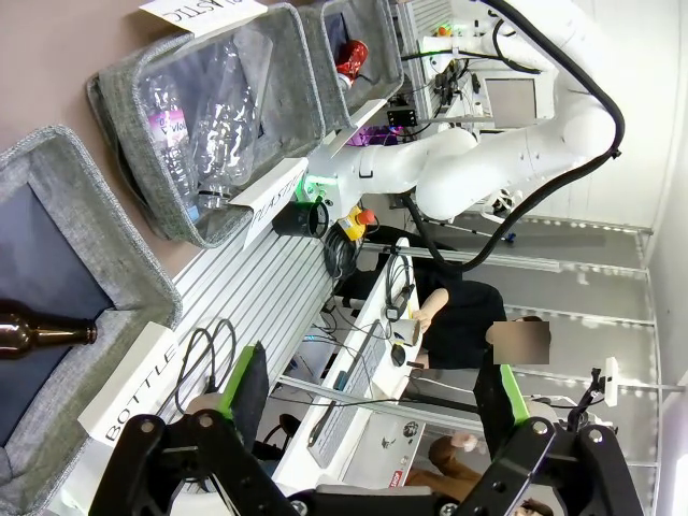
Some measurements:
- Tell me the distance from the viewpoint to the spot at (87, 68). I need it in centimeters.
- 34.4 cm
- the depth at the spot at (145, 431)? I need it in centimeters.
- 9.3 cm
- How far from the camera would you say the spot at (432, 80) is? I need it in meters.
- 2.014 m
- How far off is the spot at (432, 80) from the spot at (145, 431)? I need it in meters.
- 2.302 m
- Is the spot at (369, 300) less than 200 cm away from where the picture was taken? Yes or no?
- yes
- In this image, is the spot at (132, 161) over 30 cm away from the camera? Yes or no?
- yes
